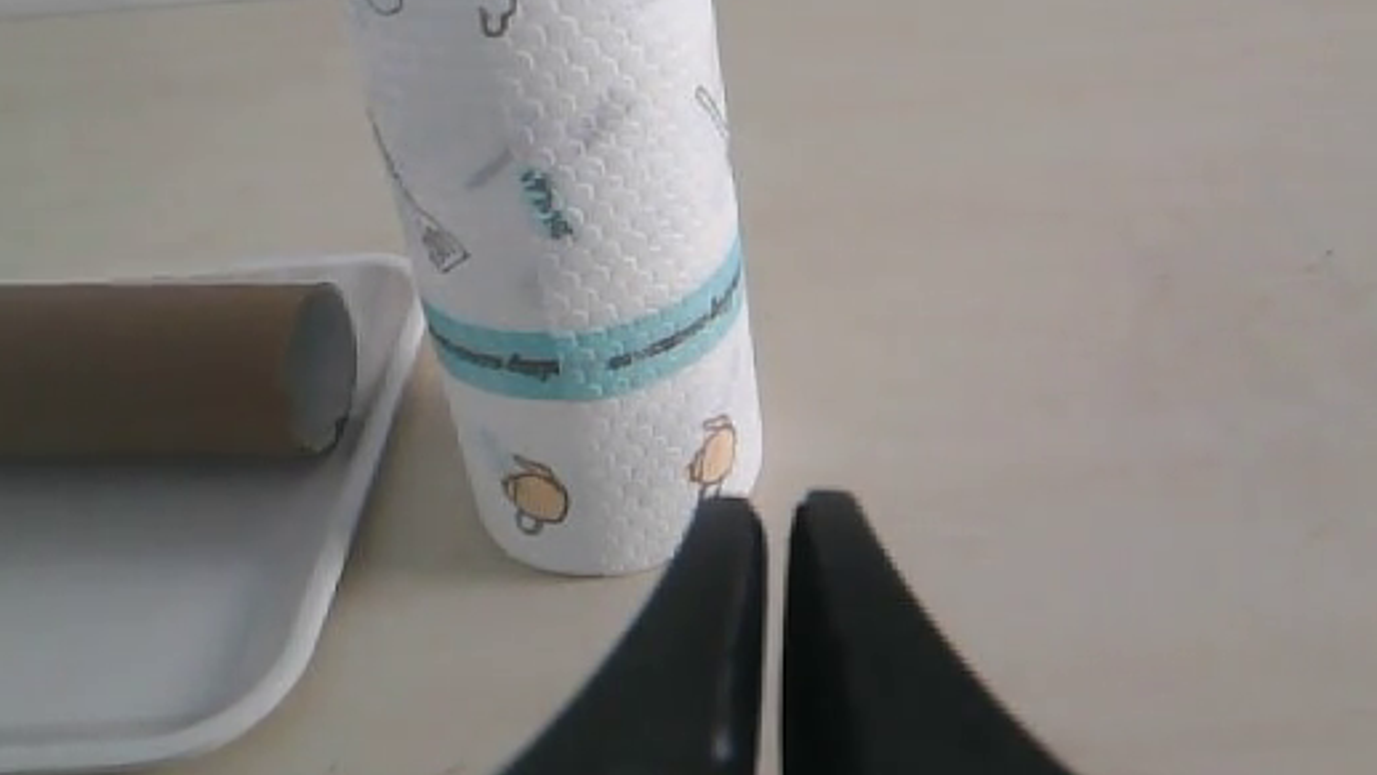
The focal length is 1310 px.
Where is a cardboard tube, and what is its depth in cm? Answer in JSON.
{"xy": [155, 371], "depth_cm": 37.0}
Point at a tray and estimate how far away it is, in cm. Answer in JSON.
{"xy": [131, 611], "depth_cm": 35.1}
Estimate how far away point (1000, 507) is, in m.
0.357
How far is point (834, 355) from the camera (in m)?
0.415
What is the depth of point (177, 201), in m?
0.525
